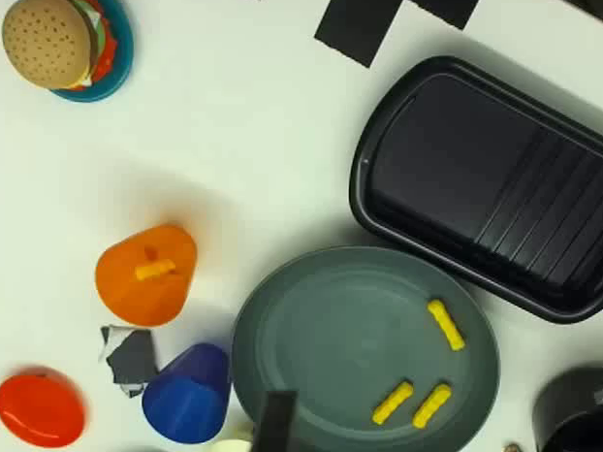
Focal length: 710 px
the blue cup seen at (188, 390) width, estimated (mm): 91
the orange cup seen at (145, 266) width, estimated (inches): 3
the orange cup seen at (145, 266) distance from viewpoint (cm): 57
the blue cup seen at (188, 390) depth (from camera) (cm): 64
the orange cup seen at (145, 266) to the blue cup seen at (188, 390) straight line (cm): 13
